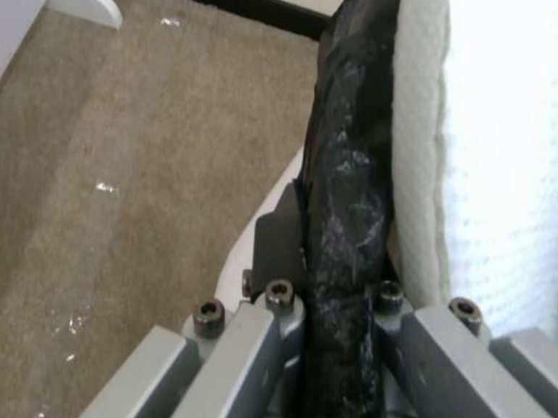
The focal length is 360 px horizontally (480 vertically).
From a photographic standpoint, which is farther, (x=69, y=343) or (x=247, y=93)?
(x=247, y=93)

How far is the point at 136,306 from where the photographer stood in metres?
0.508

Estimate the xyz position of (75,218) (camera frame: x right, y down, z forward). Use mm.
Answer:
(-313, 11, 538)

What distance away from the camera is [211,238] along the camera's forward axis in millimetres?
575

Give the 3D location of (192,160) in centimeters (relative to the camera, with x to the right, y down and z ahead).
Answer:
(-15.3, -6.5, 62.4)

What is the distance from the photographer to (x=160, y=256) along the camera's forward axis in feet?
1.786

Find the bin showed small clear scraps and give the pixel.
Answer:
[104,187]

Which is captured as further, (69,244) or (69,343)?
(69,244)

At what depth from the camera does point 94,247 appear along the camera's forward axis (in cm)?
52.8

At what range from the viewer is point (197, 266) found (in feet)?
1.810

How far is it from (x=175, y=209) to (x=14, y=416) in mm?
290

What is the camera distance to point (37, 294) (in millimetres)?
485

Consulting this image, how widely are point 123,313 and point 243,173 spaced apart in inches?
10.29

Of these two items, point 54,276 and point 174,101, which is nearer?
point 54,276

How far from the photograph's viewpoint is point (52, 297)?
0.489 meters

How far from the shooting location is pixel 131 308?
19.92 inches

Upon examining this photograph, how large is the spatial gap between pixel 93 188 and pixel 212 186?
0.620 ft

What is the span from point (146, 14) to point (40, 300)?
0.476 meters
